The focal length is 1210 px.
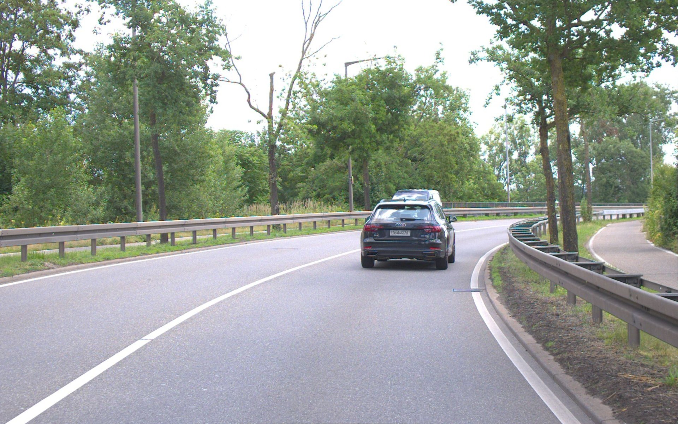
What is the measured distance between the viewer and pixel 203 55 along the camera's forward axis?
110 ft

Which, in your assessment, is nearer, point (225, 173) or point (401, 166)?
point (225, 173)

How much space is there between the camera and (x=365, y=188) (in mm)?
68336

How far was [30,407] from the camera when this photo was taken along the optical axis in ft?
27.4

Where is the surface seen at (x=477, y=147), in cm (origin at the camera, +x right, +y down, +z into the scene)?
(894, -383, 7706)

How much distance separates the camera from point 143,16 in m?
33.3

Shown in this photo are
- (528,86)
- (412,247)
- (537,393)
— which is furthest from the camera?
(528,86)

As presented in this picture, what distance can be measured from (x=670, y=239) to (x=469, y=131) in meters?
40.7

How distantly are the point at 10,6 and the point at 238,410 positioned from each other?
190 feet

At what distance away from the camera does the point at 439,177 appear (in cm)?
7463

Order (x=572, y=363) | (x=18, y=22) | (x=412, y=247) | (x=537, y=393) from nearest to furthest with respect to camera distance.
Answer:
(x=537, y=393), (x=572, y=363), (x=412, y=247), (x=18, y=22)

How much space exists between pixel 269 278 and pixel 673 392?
42.5 ft

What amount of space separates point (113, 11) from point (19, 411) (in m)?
26.9

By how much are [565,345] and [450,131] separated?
204 feet

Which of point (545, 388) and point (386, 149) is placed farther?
point (386, 149)

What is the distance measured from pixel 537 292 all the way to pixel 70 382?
9153 mm

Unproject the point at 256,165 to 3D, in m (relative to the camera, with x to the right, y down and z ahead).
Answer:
(-4.25, -2.19, 63.96)

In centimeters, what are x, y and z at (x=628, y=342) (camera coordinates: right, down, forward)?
(270, 124, 1123)

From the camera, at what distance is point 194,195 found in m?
48.0

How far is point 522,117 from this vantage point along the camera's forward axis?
32147 millimetres

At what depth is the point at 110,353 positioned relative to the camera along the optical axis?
36.7 ft

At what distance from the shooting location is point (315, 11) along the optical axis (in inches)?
1776

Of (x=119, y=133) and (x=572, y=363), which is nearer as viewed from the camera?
(x=572, y=363)
